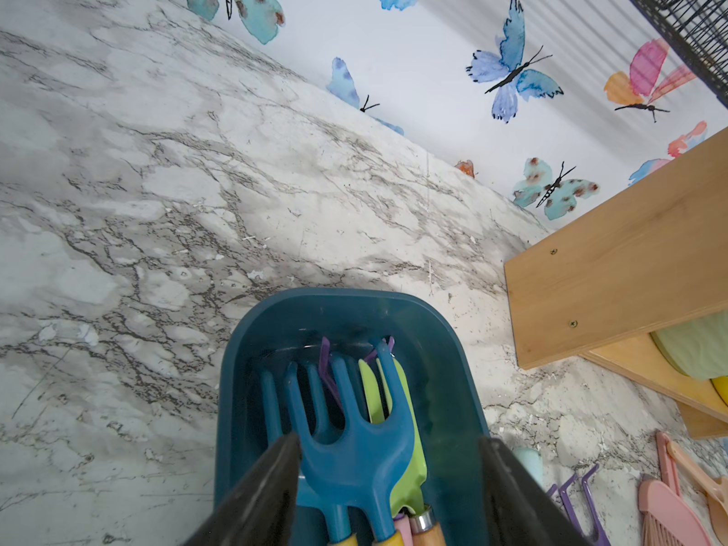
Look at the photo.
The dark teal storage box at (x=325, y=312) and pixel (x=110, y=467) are 0.14 meters apart.
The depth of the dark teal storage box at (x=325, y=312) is 0.22 meters.
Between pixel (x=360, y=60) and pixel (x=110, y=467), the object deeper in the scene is pixel (x=360, y=60).
